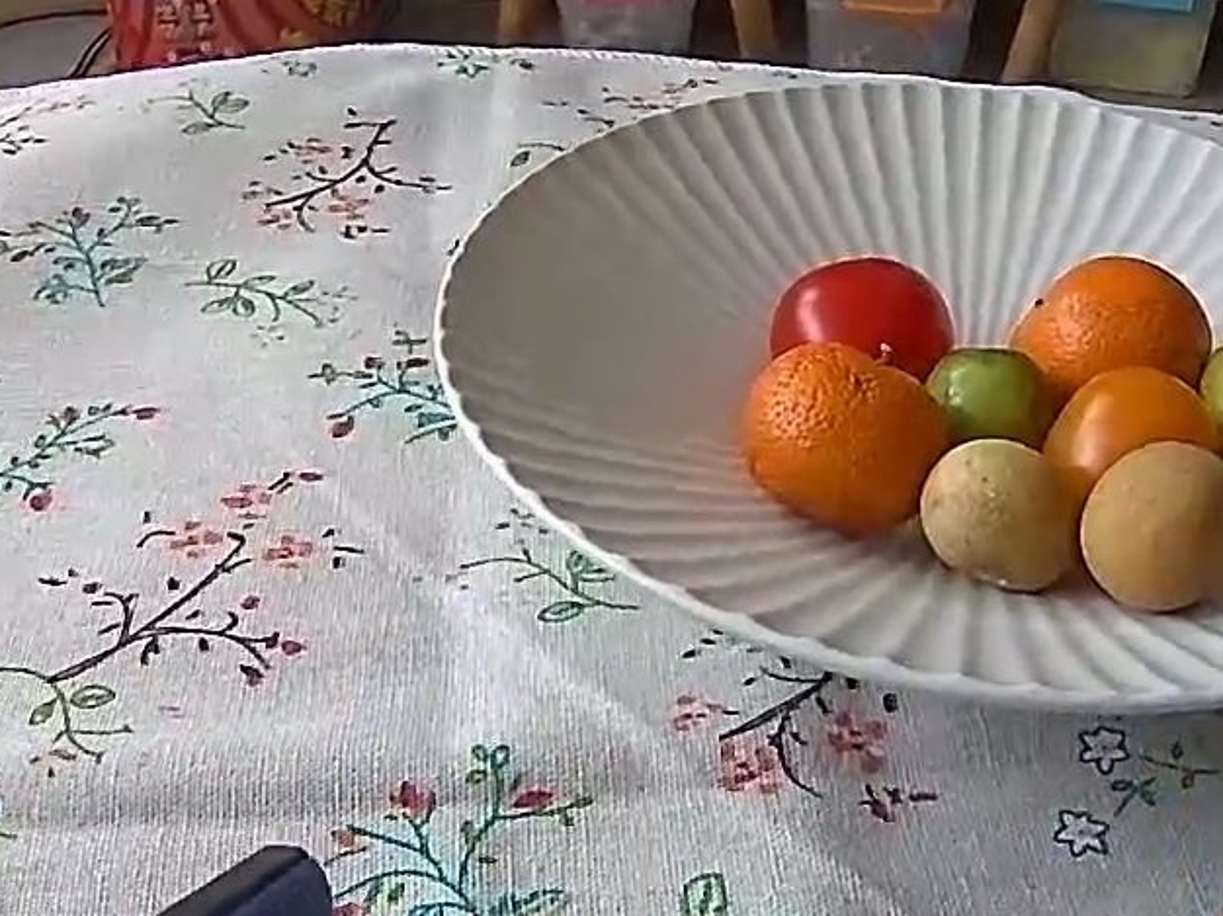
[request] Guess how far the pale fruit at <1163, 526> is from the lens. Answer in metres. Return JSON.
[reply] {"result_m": 0.226}
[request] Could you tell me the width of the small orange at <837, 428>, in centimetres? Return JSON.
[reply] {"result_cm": 3.4}
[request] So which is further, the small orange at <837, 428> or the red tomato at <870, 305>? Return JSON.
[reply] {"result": "red tomato"}
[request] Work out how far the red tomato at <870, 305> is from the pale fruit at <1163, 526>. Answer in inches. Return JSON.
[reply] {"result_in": 3.3}
